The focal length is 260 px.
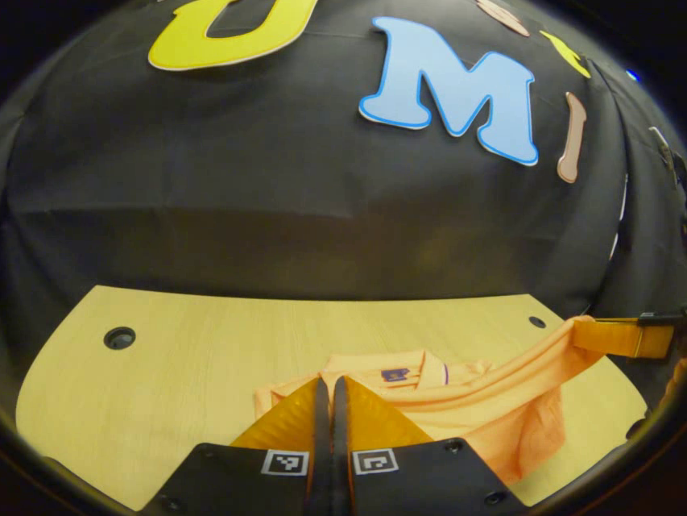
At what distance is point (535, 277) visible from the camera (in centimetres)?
60.8

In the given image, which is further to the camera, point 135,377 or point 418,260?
point 418,260

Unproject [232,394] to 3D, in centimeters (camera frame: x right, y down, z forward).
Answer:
(-13.1, 18.5, 24.6)

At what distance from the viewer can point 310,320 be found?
16.83 inches

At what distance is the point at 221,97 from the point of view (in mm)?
307

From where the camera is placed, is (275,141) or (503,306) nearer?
(275,141)

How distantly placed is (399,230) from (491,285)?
33.2 centimetres

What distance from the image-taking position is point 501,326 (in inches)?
18.75

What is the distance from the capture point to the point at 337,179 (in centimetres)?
40.4

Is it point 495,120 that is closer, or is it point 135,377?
point 135,377

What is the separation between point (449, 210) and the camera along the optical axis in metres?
0.459

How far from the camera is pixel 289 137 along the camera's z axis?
36.2 cm

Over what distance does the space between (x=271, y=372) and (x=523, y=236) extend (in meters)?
0.635

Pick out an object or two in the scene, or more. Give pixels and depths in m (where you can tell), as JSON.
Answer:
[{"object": "soft orange polo shirt", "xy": [498, 401]}, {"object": "pale wood-grain table", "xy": [176, 372], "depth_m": 0.251}]

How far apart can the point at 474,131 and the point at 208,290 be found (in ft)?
2.018

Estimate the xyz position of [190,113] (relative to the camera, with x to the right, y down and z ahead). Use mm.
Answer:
(-247, -275, 305)

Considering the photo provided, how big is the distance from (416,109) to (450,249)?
32.0 cm

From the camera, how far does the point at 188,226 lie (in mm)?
375
